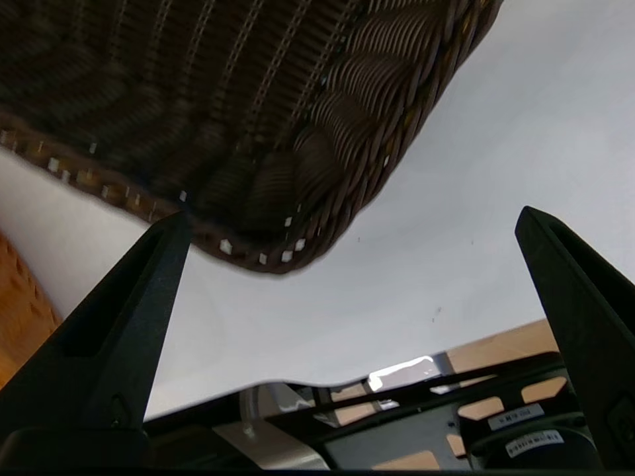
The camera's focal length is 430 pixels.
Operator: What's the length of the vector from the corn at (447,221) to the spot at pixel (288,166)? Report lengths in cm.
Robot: Not in this picture.
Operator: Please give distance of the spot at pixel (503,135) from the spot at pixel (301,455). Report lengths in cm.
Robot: 28.2
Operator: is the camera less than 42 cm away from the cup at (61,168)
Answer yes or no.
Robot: Cup not found.
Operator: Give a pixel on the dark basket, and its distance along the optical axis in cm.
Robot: (219,100), 23.9 cm
